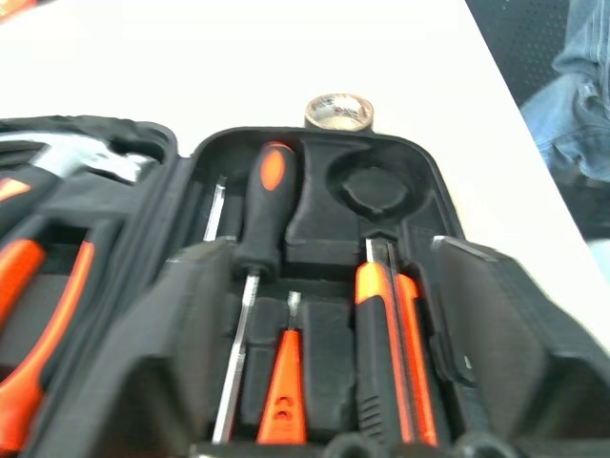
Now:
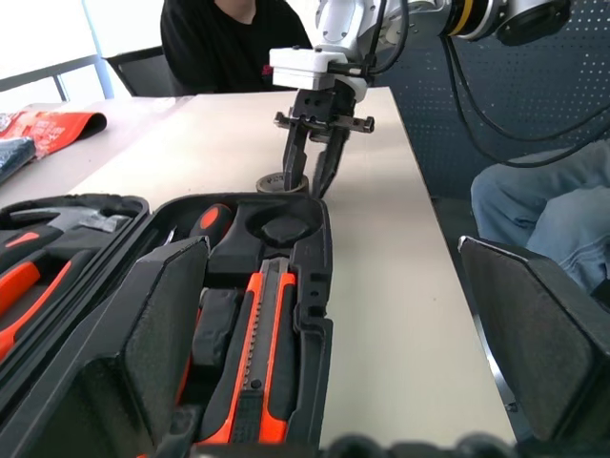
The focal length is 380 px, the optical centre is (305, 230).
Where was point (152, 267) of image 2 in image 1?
on the gripper
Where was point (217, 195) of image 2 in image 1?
[273, 130]
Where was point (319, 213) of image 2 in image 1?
[423, 169]
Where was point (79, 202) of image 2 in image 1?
[73, 127]
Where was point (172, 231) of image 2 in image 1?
[219, 184]
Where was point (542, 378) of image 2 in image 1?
on the gripper
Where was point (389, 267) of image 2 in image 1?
[513, 254]
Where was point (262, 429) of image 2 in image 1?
out of view
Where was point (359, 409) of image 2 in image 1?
out of view
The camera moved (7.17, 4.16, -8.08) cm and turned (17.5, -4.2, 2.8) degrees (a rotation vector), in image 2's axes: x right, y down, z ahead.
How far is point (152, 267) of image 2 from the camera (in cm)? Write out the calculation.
Match in image 1: it moves with the camera, so can't triangulate
Depth by eye ≈ 7.3 cm
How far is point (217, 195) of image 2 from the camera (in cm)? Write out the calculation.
Match in image 1: (273, 130)
Lens distortion: small
Without the rotation = (273, 130) rotated by (-17.5, 4.2, -2.8) degrees = (300, 249)
Shift in x = 300 - 217 = 83 px
Pixels from centre = 300 - 305 = -5 px
Depth = (focal length * move right - pixels from centre * move ahead) / shift = (380 * 7.17 - (-5) * (-8.08)) / 83 = (2724.6 - 40.4) / 83 = 2684.2 / 83 = 32.3 cm
